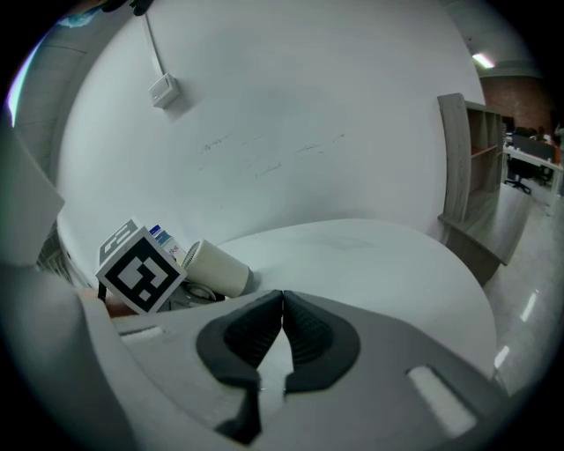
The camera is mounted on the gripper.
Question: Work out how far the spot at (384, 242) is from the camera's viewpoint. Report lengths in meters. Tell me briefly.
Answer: Close to 0.207 m.

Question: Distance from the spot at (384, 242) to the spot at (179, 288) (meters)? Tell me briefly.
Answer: I get 0.342 m.

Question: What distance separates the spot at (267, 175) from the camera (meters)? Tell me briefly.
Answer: That's 0.403 m.

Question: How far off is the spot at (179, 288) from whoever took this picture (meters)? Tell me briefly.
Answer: The depth is 0.150 m.

